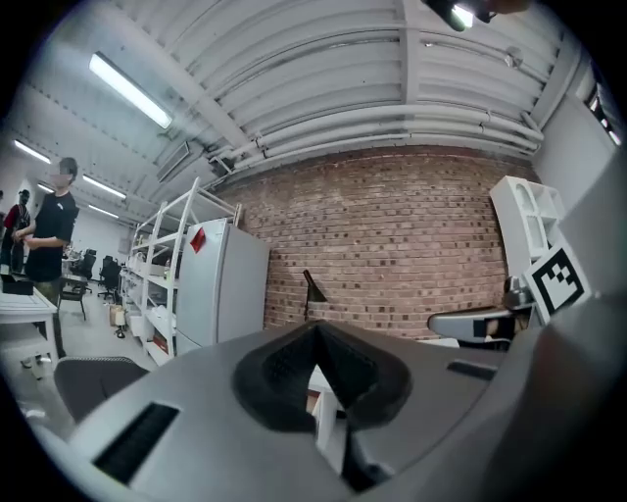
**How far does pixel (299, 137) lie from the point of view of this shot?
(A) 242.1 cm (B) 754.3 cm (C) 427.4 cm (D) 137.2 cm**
D

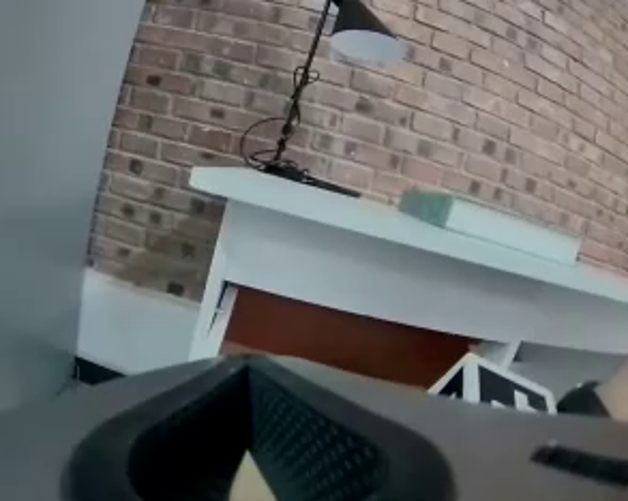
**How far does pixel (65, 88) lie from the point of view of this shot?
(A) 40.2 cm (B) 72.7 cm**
A

